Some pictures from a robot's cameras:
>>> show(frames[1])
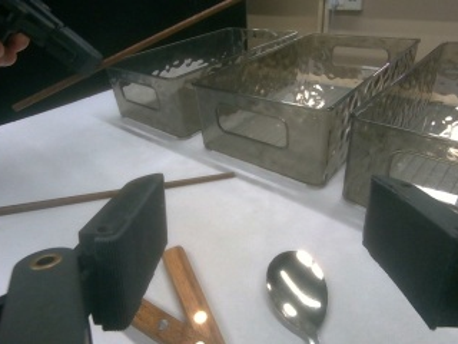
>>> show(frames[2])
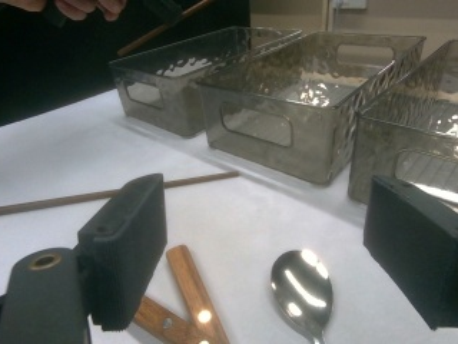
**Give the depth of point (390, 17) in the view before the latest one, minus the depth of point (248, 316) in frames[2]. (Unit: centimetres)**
95.5 centimetres

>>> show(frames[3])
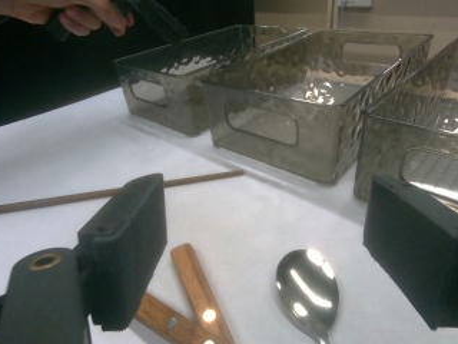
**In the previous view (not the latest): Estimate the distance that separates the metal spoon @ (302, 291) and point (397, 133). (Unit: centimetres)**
12.0 centimetres

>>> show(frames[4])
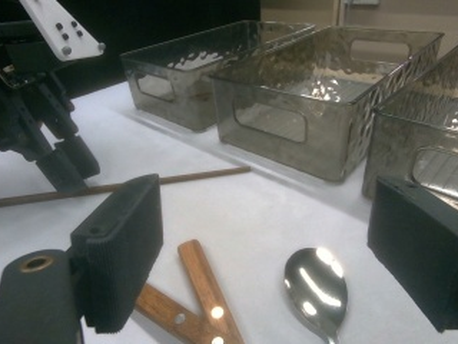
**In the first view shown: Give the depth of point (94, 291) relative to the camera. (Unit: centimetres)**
6.6 centimetres

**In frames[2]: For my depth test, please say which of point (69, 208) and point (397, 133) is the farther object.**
point (69, 208)

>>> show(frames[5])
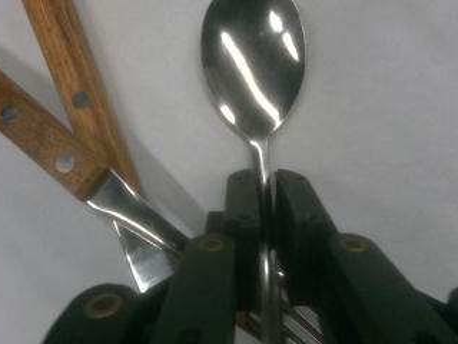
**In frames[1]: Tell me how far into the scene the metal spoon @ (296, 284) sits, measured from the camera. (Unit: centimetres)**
19.0 centimetres

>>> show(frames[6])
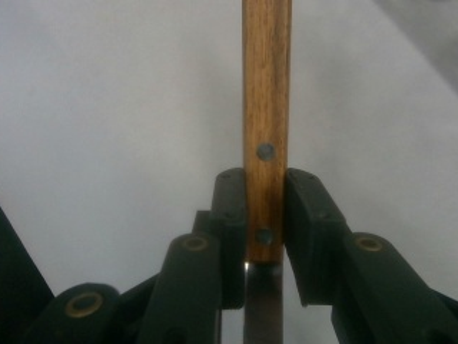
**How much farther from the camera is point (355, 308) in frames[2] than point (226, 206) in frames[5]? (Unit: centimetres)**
10.4 centimetres

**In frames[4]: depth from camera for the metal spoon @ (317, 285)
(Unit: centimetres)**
18.4 centimetres

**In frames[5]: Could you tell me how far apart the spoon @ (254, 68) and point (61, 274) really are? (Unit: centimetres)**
10.0 centimetres

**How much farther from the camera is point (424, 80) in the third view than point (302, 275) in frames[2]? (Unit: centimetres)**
11.2 centimetres

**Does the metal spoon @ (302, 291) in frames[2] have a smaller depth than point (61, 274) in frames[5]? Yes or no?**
no

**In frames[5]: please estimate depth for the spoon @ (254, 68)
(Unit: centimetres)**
9.1 centimetres

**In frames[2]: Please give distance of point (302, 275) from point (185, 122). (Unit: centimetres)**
24.0 centimetres

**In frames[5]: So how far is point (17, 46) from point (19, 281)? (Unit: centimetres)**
9.0 centimetres

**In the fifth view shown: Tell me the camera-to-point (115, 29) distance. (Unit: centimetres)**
12.0 centimetres

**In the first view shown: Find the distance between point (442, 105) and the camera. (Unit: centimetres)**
39.7 centimetres

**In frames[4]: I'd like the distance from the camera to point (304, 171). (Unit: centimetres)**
28.9 centimetres

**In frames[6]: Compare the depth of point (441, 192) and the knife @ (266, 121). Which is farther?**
point (441, 192)

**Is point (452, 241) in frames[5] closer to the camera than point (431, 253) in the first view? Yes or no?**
no

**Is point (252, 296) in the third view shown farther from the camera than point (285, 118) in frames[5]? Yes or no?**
yes

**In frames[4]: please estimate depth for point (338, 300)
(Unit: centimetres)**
17.7 centimetres

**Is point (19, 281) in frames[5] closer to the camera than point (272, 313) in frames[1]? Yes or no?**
yes

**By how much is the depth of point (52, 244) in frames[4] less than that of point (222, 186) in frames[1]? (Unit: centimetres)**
5.0 centimetres

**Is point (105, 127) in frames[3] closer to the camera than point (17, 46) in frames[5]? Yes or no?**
no

